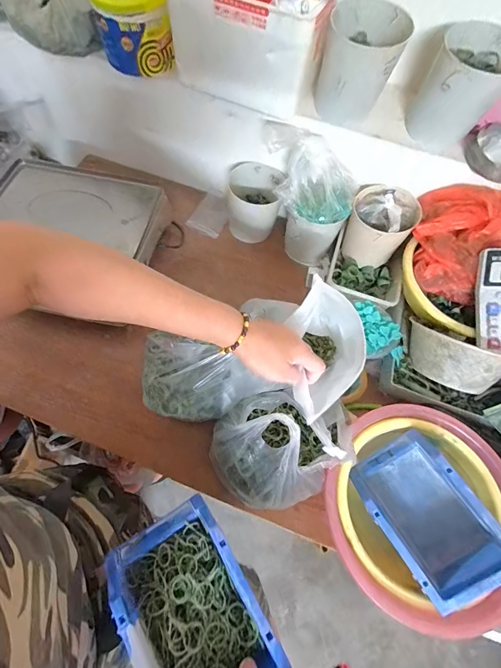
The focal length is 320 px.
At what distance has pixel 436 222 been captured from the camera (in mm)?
565

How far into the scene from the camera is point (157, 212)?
58.4 cm

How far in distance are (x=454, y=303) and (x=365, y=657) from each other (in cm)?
120.5

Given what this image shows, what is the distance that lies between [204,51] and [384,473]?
28.77 inches

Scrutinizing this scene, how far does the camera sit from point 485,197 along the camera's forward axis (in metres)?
0.551

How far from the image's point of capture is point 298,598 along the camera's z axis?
1.110m

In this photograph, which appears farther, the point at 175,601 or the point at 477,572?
the point at 477,572

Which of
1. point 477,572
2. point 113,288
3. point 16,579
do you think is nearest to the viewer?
point 16,579

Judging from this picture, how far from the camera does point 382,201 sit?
1.951 feet

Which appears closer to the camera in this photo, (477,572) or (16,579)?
(16,579)

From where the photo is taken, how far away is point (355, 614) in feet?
3.719

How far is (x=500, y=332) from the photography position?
51.4 cm

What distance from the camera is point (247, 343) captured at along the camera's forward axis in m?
0.353

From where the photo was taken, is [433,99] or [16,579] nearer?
[16,579]

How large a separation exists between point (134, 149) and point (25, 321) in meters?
0.495

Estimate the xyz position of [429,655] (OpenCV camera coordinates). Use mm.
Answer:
(566, 1034, 1082)

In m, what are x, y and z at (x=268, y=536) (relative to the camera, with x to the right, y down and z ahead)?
(0.053, 0.719, 1.149)

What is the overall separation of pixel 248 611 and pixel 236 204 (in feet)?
2.059

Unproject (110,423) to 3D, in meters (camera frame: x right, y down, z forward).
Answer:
(-0.241, 0.150, 0.524)

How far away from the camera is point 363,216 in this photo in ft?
1.963

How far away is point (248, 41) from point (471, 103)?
338 millimetres

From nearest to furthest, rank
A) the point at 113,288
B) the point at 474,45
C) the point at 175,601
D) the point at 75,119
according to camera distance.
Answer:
the point at 113,288, the point at 175,601, the point at 474,45, the point at 75,119

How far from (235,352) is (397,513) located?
1.221 feet
